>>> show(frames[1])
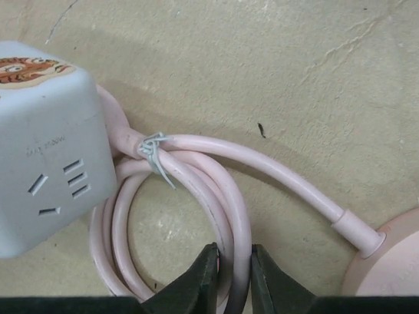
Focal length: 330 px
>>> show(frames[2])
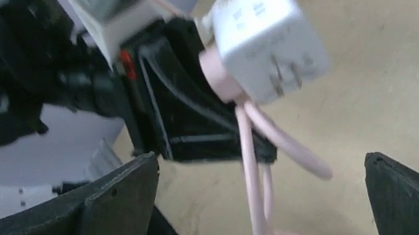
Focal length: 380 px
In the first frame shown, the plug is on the left.
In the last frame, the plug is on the right.
